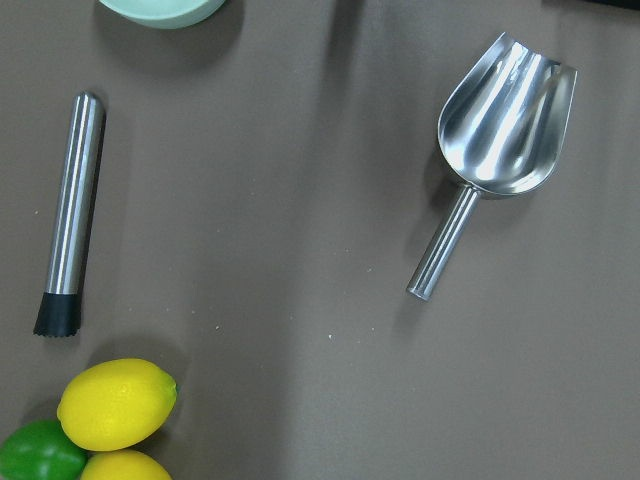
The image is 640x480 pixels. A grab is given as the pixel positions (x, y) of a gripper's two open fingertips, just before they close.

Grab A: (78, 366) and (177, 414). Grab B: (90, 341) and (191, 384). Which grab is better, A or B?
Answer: A

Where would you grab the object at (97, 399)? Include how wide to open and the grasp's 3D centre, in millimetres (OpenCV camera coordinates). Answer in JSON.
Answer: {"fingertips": [[92, 352], [152, 447]], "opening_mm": 90, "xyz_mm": [-159, 129, 369]}

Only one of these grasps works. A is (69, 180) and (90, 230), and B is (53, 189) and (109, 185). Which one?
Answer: B

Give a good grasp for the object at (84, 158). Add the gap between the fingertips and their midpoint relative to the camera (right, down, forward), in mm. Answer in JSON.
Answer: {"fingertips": [[52, 211], [103, 216]], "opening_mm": 45, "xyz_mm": [-211, -21, 400]}

